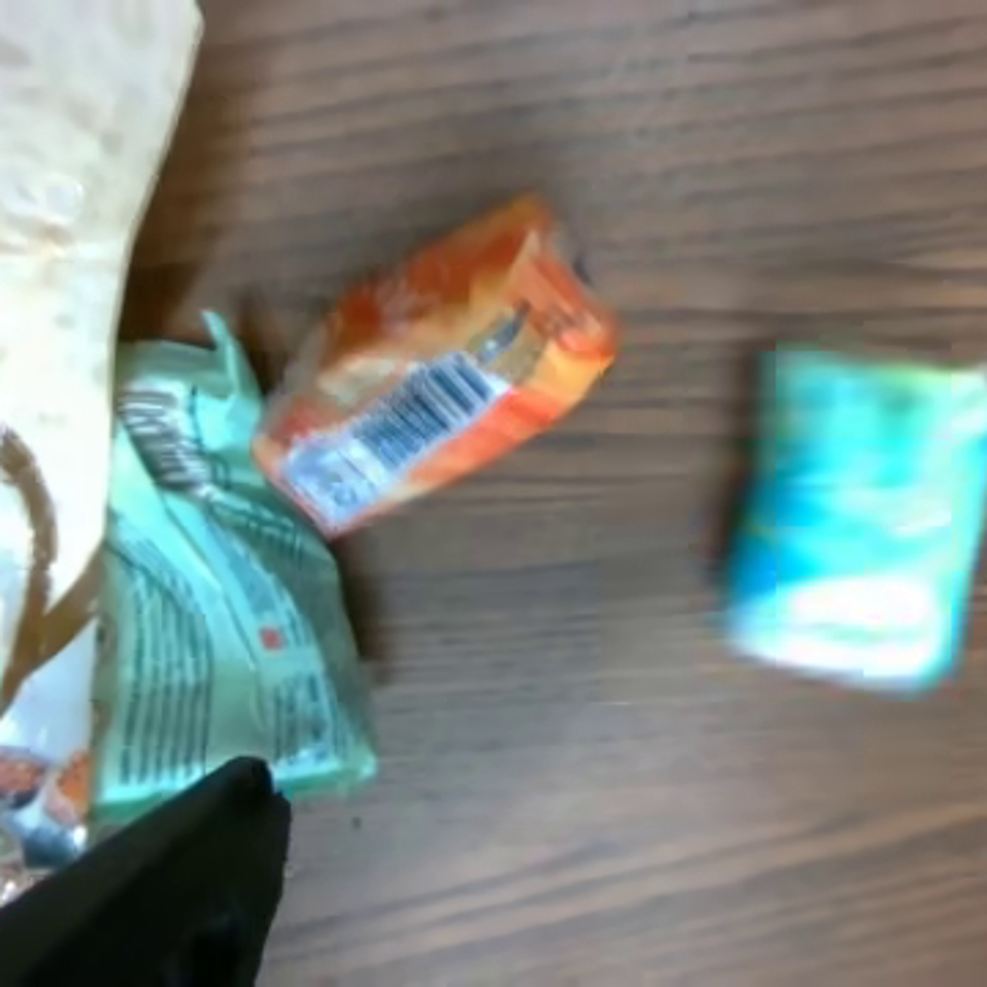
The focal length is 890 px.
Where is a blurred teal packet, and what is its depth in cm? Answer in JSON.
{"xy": [867, 514], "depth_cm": 21.1}
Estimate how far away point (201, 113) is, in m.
0.191
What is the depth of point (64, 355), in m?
0.159
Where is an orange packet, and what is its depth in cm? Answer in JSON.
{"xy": [431, 368], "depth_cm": 16.6}
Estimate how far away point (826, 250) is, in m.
0.213
